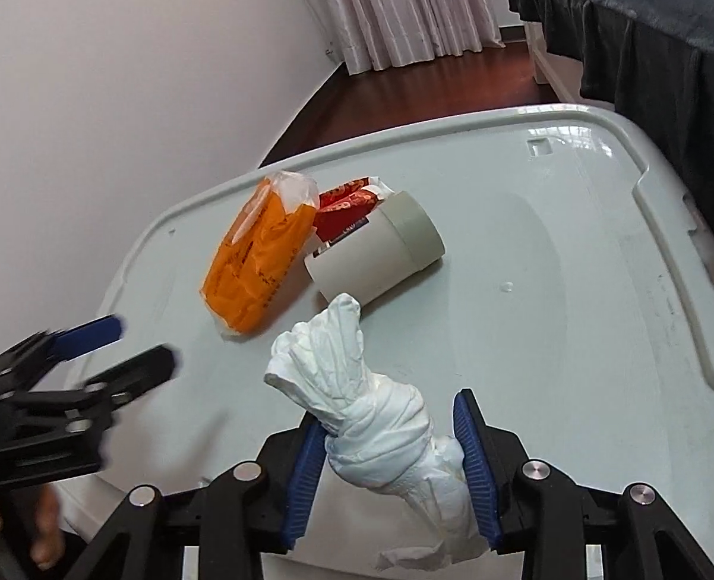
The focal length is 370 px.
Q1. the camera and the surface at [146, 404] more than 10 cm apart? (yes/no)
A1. yes

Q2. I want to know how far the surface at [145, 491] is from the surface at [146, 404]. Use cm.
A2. 25.0

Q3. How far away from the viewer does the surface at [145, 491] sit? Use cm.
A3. 6.4

